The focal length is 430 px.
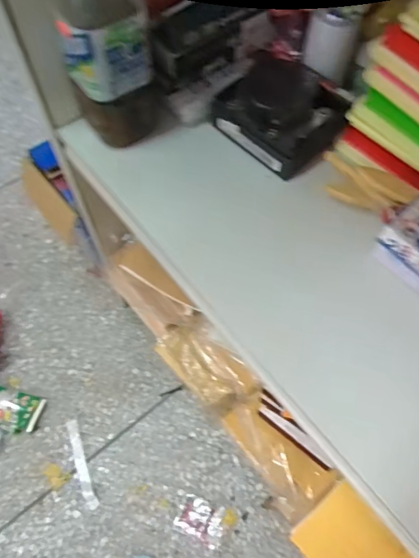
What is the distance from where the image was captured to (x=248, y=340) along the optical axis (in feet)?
1.721

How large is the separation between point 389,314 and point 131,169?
358mm

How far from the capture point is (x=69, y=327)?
1058 mm

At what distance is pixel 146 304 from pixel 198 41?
0.469 meters

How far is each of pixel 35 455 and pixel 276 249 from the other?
741mm

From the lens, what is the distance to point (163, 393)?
100.9cm

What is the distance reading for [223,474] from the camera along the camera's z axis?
936mm

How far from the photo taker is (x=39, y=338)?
105.1 cm

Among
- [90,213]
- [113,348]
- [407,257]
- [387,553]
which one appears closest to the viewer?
[407,257]

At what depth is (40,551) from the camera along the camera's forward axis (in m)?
0.867

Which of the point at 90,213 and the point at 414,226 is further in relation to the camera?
the point at 90,213

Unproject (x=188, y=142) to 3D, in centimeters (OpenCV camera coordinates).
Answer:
(-2.6, -17.1, 54.2)

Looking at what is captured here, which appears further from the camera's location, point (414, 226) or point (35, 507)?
point (35, 507)

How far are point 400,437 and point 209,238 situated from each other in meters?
0.321

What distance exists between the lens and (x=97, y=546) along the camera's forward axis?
0.876 meters

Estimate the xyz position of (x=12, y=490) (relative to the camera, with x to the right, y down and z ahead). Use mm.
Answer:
(-419, 451, 924)

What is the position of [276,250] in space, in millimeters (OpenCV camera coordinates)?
(82, -35, 533)

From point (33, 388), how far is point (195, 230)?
69.9 centimetres

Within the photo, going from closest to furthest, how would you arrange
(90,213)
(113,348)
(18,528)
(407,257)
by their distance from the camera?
(407,257) < (90,213) < (18,528) < (113,348)

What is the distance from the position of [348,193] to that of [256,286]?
0.493 ft

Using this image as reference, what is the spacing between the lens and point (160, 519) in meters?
0.901

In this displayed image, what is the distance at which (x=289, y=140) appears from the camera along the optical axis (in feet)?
1.667

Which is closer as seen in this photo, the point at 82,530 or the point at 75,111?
the point at 75,111
